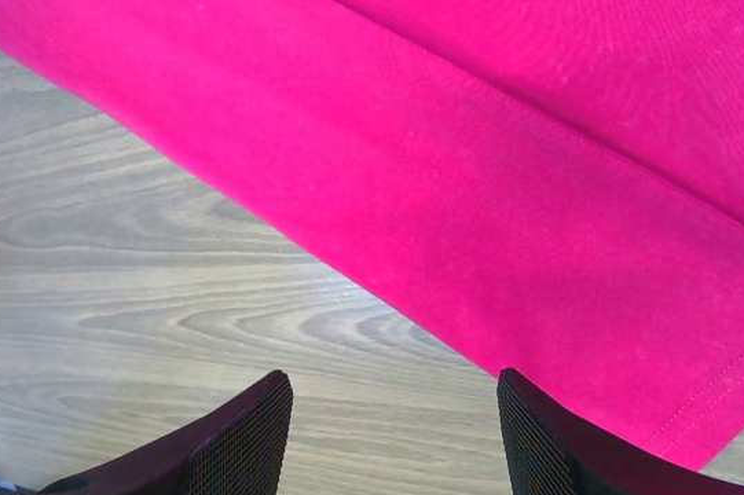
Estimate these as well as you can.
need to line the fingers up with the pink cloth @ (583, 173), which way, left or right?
right

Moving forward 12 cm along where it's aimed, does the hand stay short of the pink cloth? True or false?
false

